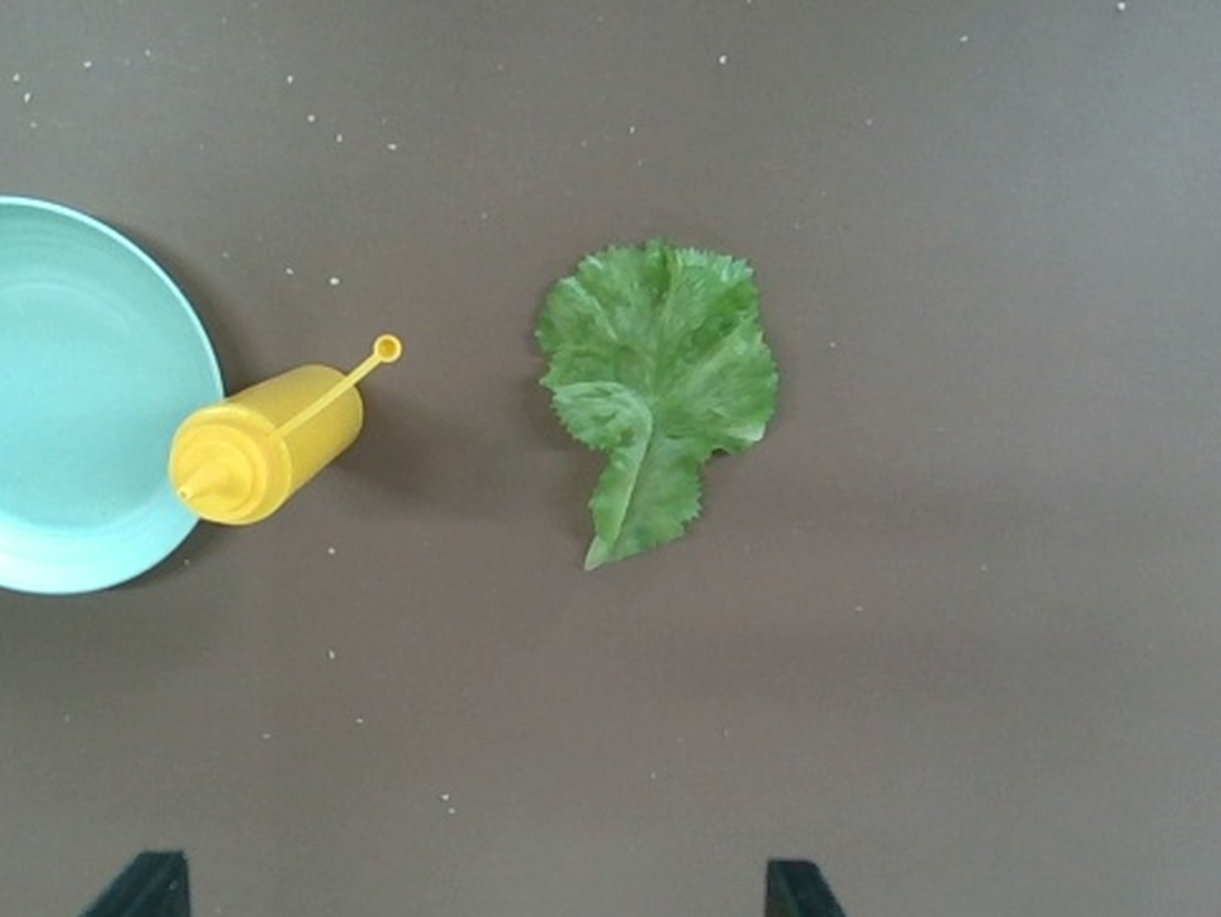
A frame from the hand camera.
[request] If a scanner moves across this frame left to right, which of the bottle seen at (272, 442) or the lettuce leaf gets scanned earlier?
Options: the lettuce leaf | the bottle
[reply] the bottle
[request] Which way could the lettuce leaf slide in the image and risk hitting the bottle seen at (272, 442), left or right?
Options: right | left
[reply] left
